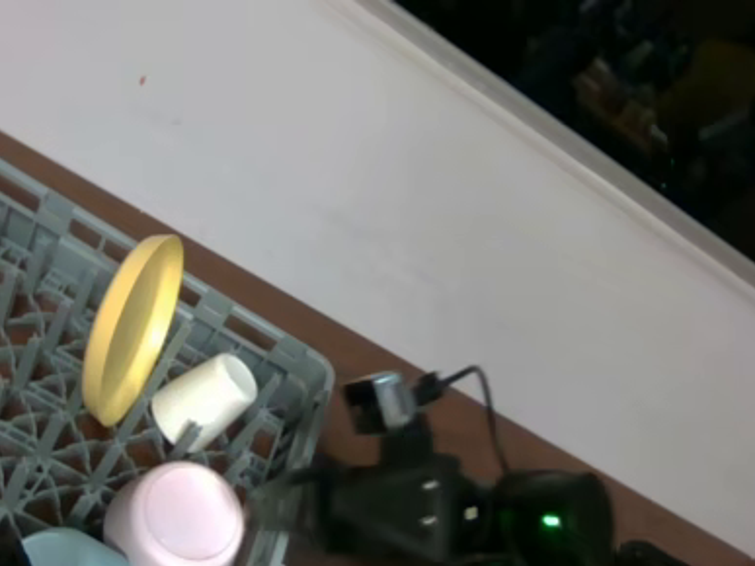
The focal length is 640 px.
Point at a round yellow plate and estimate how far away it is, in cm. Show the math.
Position in the image: (141, 295)
Edges: (96, 414), (168, 234)
Size in the image = sqrt((168 - 96)**2 + (414 - 234)**2) = 194 px
Real size ~ 16.5 cm
Depth = focal length * real size / size in the image = 640 * 16.5 / 194 = 54.4 cm
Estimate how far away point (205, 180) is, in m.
0.802
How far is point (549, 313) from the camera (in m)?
0.843
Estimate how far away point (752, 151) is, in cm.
78.8
